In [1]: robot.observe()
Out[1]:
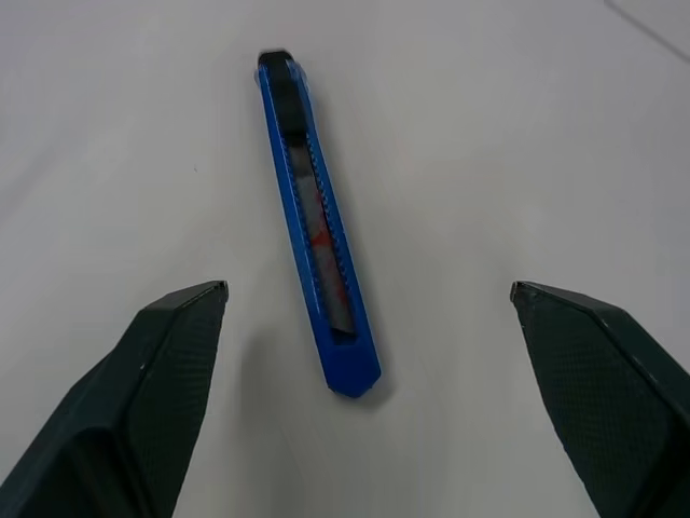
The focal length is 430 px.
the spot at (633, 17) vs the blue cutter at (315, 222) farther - The spot at (633, 17).
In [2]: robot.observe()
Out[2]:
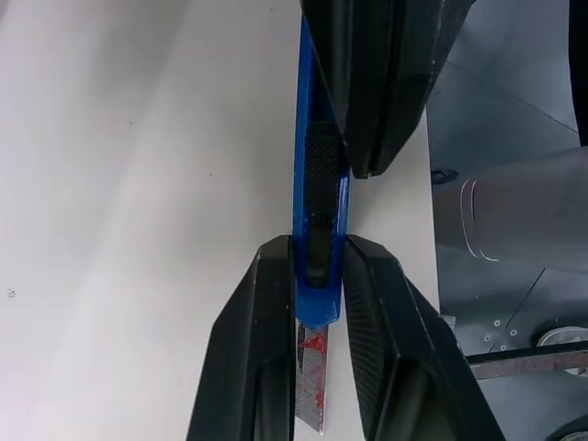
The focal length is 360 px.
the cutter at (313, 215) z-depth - 9.2 cm.
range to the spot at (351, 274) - 8.8 cm.
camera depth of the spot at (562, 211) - 25.2 cm.
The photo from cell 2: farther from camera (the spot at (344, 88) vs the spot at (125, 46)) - The spot at (125, 46).
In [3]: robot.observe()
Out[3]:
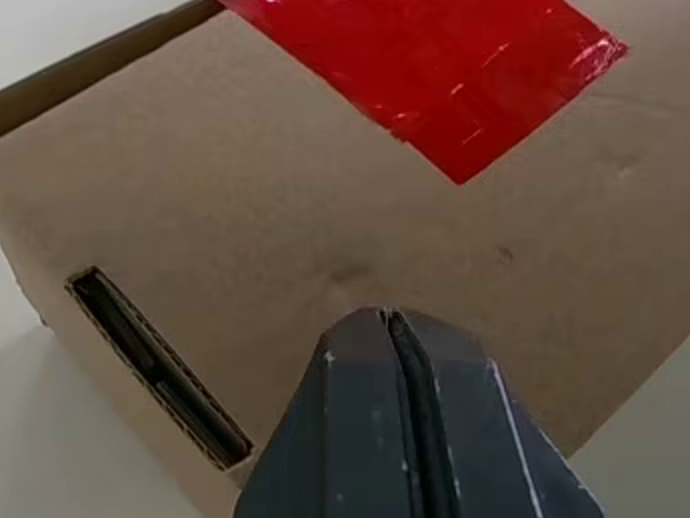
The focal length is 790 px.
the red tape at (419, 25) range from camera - 13.5 cm.
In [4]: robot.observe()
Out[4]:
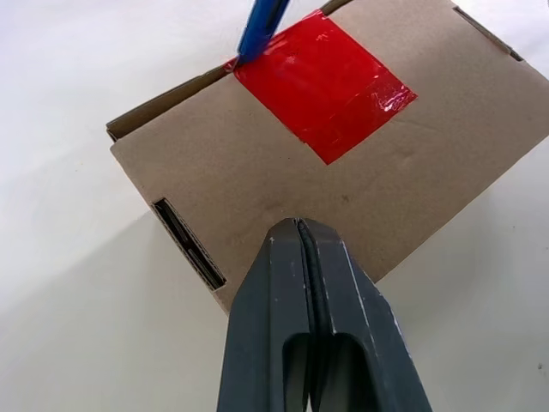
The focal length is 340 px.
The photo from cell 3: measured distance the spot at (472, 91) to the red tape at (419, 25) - 1.6 cm.
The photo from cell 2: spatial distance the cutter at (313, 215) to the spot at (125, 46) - 8.1 cm.
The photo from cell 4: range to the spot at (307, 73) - 12.3 cm.
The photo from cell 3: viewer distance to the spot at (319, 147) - 12.0 cm.
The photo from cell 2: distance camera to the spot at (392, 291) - 6.9 cm.
